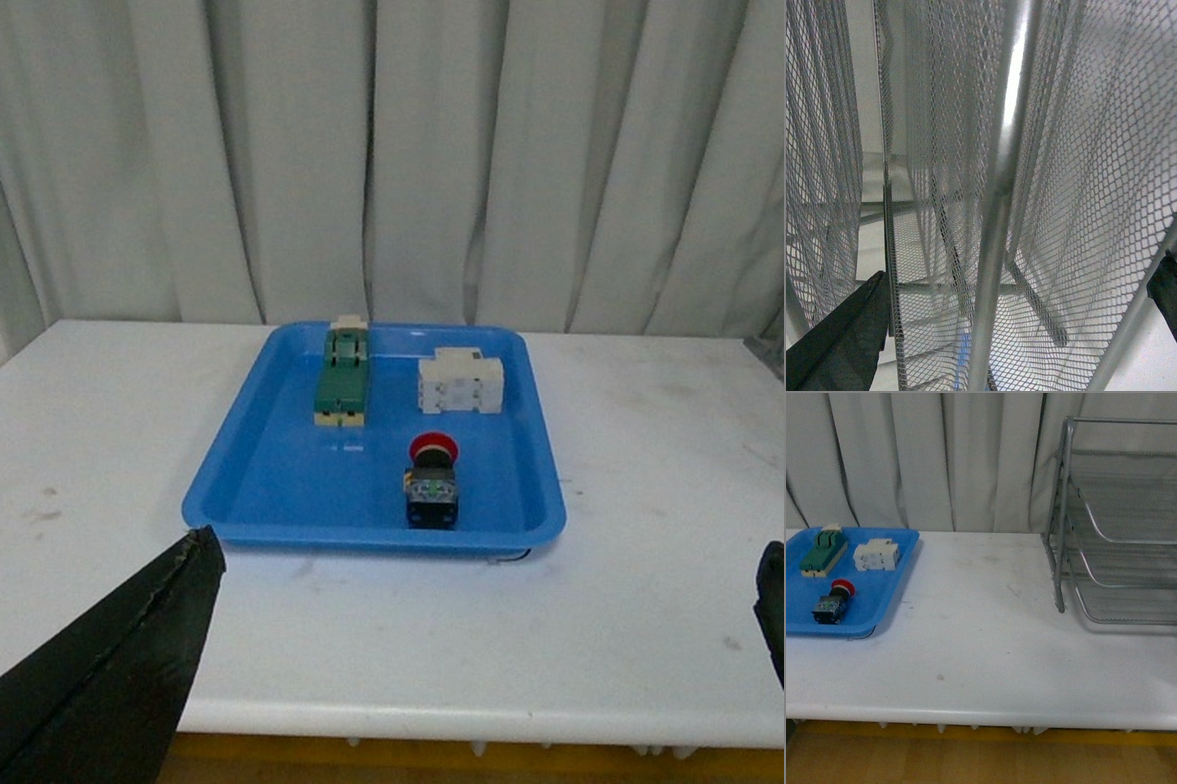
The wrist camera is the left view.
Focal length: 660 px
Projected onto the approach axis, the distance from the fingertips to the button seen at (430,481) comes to 11.8 in.
